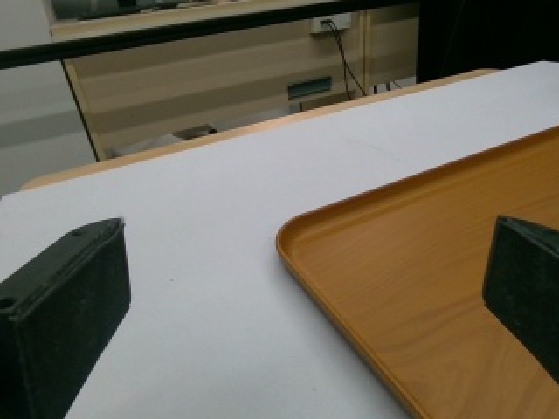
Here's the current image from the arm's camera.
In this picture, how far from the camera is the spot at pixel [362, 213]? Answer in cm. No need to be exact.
Estimated at 28 cm.

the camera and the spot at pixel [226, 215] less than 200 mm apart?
No.

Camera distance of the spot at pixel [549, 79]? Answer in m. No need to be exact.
Estimated at 0.54 m.

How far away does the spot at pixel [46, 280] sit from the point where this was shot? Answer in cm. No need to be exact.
Roughly 6 cm from the viewpoint.

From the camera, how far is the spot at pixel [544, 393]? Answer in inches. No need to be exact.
Looks like 6 in.

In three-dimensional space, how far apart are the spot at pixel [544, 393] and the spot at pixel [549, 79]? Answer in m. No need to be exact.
That's roughly 0.54 m.

